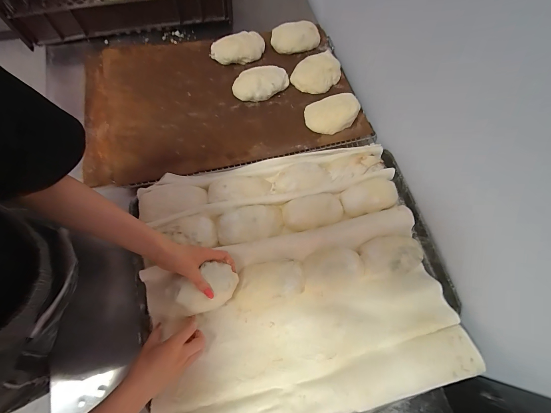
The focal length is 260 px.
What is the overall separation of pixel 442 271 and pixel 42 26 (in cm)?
106.3

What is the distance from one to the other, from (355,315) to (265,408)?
0.219 m

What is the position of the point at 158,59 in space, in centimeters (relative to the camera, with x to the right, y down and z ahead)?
(-28.8, -36.2, 64.4)

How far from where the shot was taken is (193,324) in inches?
17.51

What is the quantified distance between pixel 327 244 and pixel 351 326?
0.522 feet

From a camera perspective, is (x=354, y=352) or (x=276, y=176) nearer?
(x=354, y=352)

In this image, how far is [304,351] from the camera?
1.537 ft

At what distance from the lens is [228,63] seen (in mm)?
672

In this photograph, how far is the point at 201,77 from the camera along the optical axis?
0.655 m

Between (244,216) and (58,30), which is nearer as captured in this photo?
(244,216)

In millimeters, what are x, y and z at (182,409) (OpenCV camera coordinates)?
(-148, 324, 416)

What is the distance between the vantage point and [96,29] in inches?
25.50

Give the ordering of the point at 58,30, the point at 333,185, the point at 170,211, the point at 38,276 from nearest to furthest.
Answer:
the point at 38,276, the point at 170,211, the point at 333,185, the point at 58,30

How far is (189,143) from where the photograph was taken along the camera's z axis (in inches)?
23.29

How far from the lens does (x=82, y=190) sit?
1.253 ft

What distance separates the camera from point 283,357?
0.466m

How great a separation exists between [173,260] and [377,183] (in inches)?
17.24

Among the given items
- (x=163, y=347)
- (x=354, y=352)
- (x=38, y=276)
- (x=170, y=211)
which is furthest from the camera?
(x=170, y=211)

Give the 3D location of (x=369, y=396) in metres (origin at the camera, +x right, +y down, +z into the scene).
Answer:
(0.153, 0.311, 0.426)

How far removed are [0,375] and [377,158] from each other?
2.230ft

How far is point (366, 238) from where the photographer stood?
54.9 cm

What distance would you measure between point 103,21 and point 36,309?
2.274 ft

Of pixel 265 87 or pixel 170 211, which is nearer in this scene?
pixel 170 211
